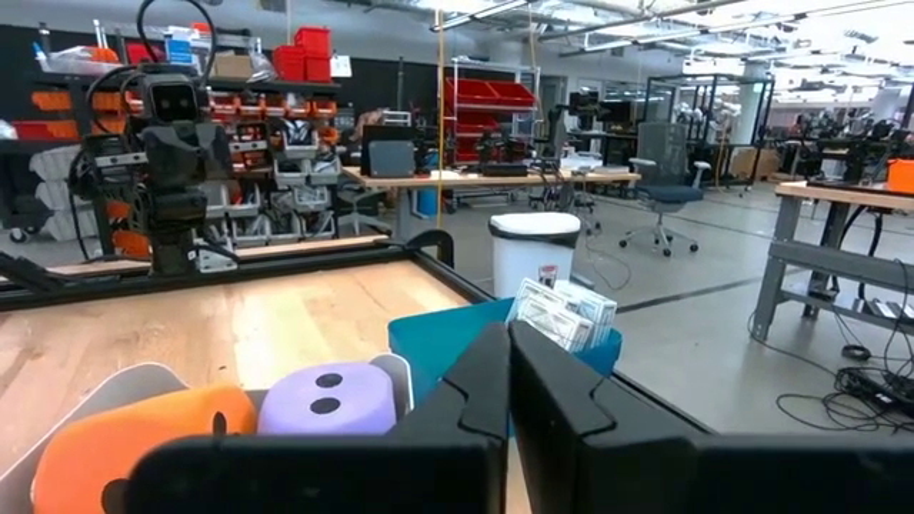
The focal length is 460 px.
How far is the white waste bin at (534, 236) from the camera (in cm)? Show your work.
Real size: about 38.9 cm
Opposite edges: (493, 257), (572, 250)
Apparent size = sqrt((572 - 493)^2 + (257 - 250)^2) = 79 px
Depth = focal length * real size / apparent size = 460 * 38.9 / 79 = 226.5 cm
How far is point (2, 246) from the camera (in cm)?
328.5
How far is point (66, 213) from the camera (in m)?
2.317
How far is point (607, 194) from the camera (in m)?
5.877
